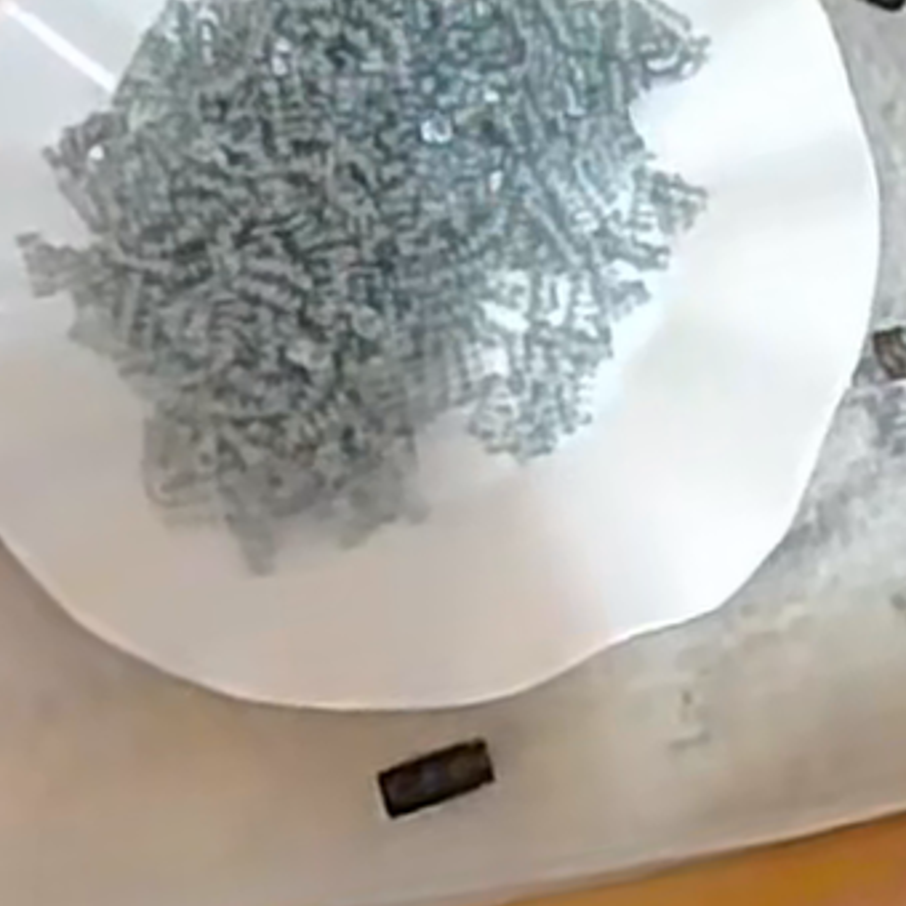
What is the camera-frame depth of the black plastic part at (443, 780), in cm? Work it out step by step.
Edges: (379, 798), (492, 760)
Real size across the line of sight ≈ 2.2 cm
Size in the image = √((492 - 379)² + (798 - 760)²) = 119 px
Focal length ≈ 1940 px
Distance = focal length · real size / size in the image = 1940 · 2.2 / 119 = 35.9 cm
